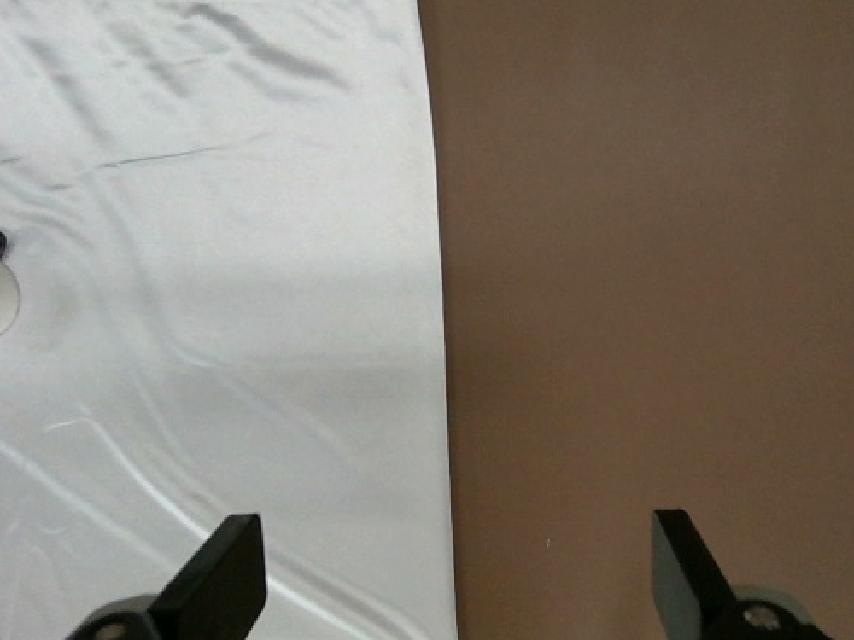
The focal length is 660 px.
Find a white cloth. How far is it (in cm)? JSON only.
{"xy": [195, 137], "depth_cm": 59.3}
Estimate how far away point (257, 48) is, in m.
0.582
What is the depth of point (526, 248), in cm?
60.6
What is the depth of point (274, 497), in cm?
63.8
